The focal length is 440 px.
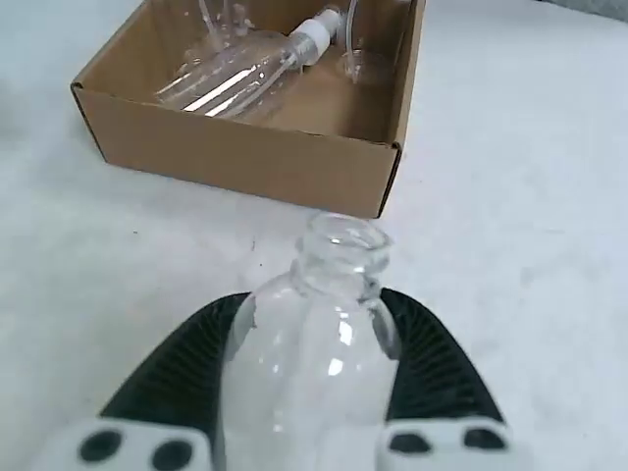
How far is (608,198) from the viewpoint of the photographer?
0.278 meters

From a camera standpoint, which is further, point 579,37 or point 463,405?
point 579,37

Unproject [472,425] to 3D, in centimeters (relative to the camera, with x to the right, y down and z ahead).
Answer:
(2.9, 3.4, 7.8)

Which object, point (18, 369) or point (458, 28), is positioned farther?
point (458, 28)

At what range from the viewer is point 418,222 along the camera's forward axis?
25.5cm

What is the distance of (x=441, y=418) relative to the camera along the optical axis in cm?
8.1

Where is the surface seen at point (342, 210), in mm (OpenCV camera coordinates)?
(20, -11, 254)

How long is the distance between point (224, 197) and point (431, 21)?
0.841 feet

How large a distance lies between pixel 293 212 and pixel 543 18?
0.316m

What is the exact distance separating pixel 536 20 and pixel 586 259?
0.254m

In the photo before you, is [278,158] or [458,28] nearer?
[278,158]

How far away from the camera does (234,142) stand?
23.1 centimetres

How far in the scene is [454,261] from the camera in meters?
0.241

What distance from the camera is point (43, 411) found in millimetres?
188

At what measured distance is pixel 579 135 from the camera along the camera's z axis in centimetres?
31.1

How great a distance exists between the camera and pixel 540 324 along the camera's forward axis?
0.222 meters

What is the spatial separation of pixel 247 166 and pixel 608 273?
20.5 centimetres

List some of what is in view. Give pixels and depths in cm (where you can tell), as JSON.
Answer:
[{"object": "cardboard box", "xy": [246, 162], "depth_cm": 24.1}, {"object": "bottle", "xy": [314, 354]}]
